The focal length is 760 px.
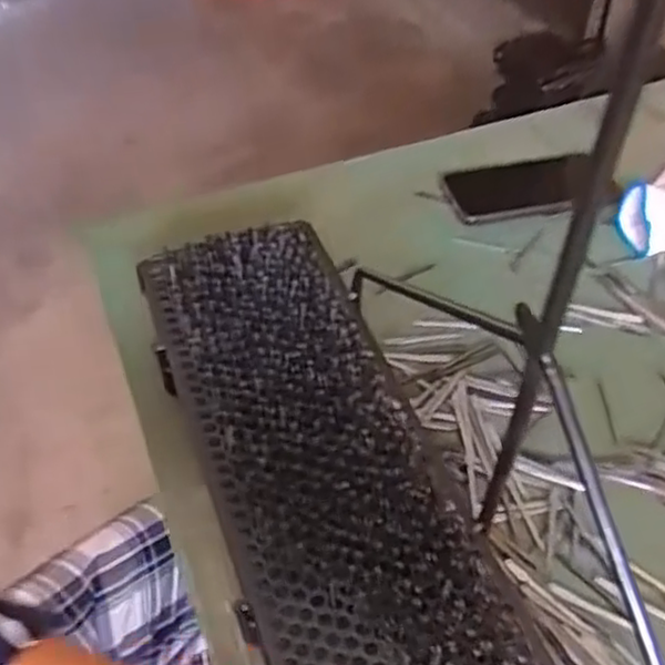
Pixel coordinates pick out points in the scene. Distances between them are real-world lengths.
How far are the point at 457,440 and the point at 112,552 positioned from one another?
281 millimetres

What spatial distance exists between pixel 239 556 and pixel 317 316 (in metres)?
0.183

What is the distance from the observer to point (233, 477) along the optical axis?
46.9 cm

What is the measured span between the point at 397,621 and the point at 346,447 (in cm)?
11.2

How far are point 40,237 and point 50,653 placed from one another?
1.612 metres

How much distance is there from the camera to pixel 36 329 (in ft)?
5.516

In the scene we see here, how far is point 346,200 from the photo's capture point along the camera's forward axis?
31.60 inches

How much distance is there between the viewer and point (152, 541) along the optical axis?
1.936 ft

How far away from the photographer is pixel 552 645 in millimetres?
454

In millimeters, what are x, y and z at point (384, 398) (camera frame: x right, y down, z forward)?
(33, 46, 497)

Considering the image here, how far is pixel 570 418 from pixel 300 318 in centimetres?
25.2

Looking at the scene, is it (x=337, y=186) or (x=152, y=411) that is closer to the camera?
(x=152, y=411)

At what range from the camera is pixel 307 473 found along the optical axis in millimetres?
456

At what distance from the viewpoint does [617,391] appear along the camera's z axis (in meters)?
0.600

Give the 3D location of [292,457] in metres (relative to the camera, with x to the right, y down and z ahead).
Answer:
(-0.026, 0.079, 0.463)

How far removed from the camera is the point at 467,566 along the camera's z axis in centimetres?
41.7

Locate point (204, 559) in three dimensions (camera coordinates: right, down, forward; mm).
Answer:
(-89, 157, 505)

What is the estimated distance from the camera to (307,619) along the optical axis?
405mm

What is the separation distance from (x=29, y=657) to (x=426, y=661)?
207 millimetres
